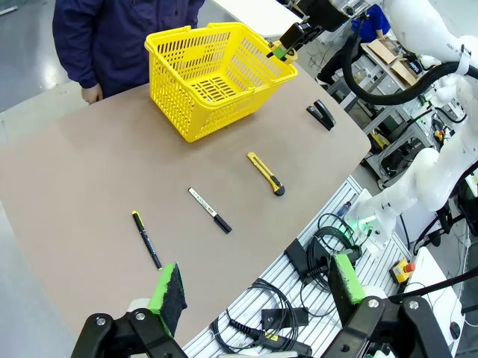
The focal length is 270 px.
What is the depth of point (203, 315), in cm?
49.8
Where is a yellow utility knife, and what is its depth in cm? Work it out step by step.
Pixel: (278, 188)
Opposite edges: (251, 152), (283, 195)
Size in pixels = sqrt((283 - 251)^2 + (195 - 152)^2) = 54 px
Real size ≈ 14.5 cm
Distance from the camera = focal length * real size / size in pixels = 270 * 14.5 / 54 = 72.5 cm
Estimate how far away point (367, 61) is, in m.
2.166
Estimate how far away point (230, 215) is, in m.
0.634
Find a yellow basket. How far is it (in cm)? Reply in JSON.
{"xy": [213, 76], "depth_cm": 83.6}
